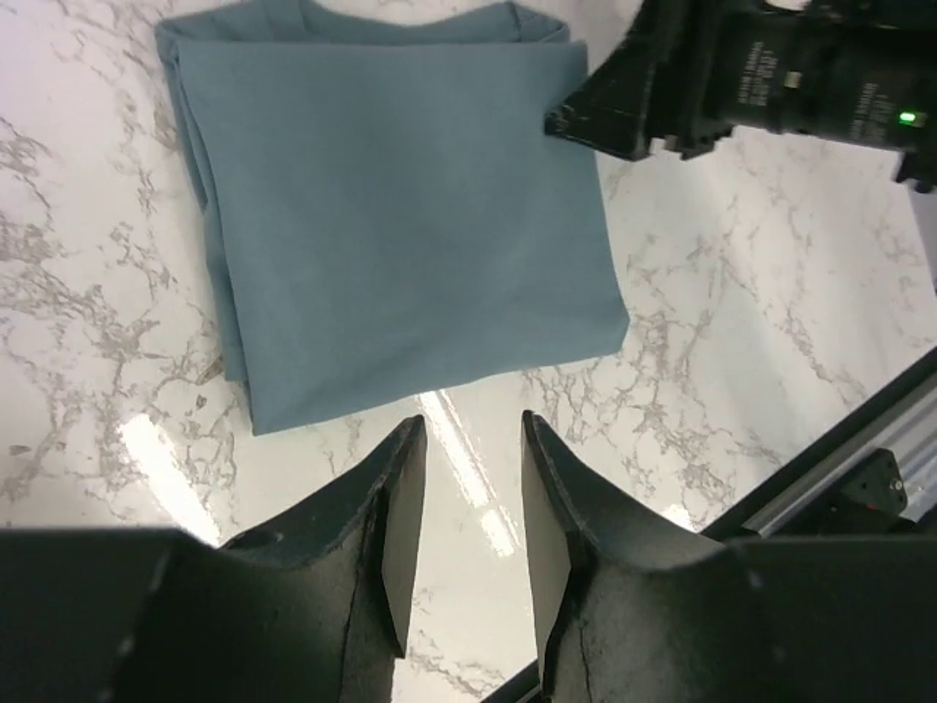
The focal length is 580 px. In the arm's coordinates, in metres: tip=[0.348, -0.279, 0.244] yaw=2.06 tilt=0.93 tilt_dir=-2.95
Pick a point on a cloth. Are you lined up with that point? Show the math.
Cloth: pixel (407, 242)
Where the gripper would land if lowered straight down: (347, 382)
Gap right in the picture ≈ 0.038 m
Gap up in the picture ≈ 0.088 m
Picture right, in the arm's axes = (cos(yaw), sin(yaw)) = (cos(2.06), sin(2.06)) = (-0.470, 0.883)
Picture up, in the arm's axes = (-sin(yaw), cos(yaw)) = (-0.883, -0.470)
Move = gap right · picture right + gap up · picture up = 0.038 · (-0.470, 0.883) + 0.088 · (-0.883, -0.470) = (-0.096, -0.008) m
Target = tip + move = (0.348, -0.279) + (-0.096, -0.008) = (0.252, -0.287) m
Length of the move = √((-0.096)² + (-0.008)²) = 0.096 m
Lined up (within 0.02 m)? 0.096 ≥ 0.02, so no
